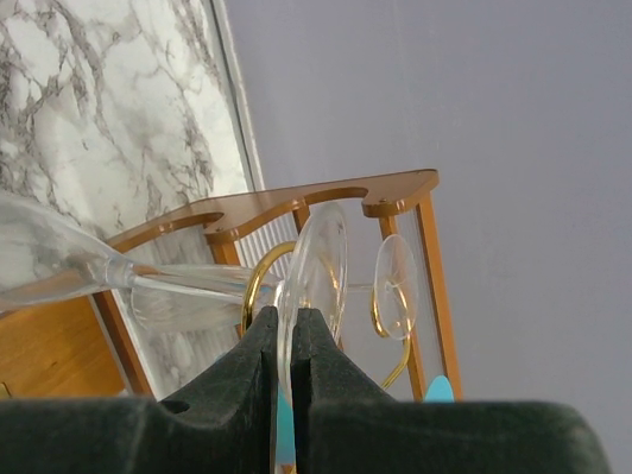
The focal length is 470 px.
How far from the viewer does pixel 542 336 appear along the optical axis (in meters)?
0.577

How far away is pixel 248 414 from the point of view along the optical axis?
0.220 feet

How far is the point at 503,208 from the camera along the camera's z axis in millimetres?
556

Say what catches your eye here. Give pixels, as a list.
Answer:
- clear wine glass (321,267)

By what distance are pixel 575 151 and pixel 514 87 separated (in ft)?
0.310

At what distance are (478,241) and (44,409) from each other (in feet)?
1.940

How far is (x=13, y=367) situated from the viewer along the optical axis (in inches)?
14.72

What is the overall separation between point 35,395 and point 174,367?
171mm

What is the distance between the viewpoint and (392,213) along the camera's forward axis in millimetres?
350

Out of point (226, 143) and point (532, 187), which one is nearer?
point (532, 187)

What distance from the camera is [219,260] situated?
39.9 centimetres

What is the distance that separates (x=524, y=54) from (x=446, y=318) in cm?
29.1

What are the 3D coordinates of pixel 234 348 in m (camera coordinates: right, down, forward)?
(-0.019, 0.025, 0.105)

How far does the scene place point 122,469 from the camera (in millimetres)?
30

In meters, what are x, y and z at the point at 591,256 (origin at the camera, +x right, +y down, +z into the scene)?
(0.309, 0.022, 0.524)

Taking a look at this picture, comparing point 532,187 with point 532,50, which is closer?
point 532,50

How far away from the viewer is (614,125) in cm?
47.9

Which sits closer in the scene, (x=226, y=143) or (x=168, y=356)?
(x=168, y=356)
